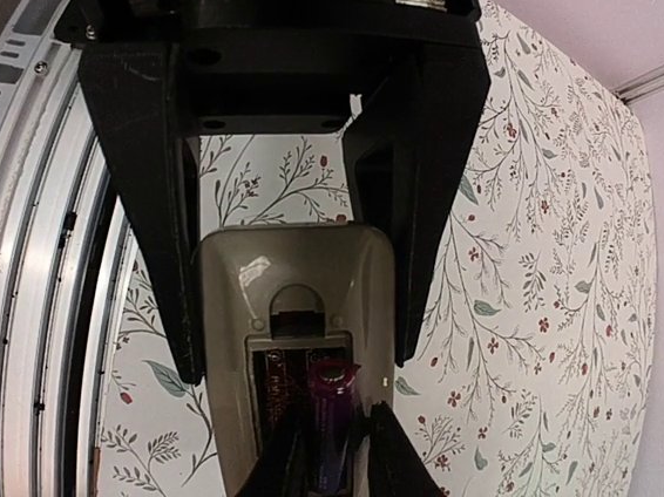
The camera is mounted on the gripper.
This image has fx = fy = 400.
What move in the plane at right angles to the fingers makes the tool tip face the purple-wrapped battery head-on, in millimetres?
left: 1 millimetre; up: 22 millimetres
